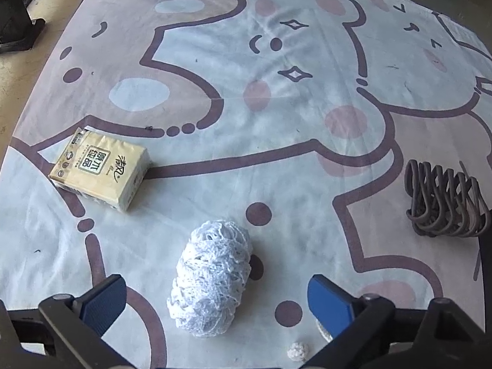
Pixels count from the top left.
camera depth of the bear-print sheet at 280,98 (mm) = 314
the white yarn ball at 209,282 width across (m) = 0.049
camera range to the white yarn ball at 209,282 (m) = 0.206
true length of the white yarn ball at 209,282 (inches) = 3.3
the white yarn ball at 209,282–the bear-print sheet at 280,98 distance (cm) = 20.2
